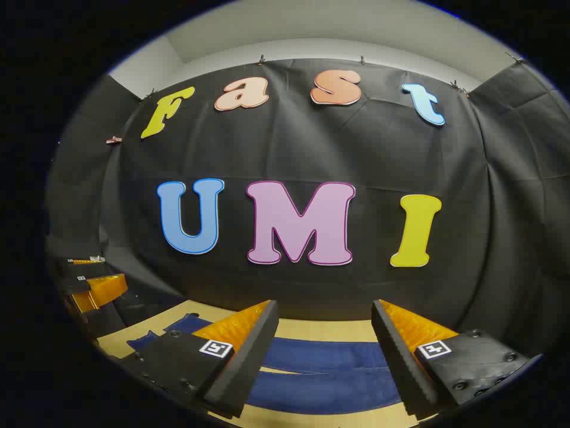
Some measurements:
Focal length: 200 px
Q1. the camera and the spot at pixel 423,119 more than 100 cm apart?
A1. No.

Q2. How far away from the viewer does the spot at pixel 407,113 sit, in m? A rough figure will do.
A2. Its depth is about 0.52 m.

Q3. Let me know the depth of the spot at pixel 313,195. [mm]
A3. Its depth is about 570 mm.

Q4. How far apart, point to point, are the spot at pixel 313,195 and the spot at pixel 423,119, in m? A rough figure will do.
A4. ~0.57 m

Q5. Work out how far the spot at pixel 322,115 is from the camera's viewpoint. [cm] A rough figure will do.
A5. Looks like 58 cm.

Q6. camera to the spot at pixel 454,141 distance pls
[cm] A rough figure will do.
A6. 48 cm.

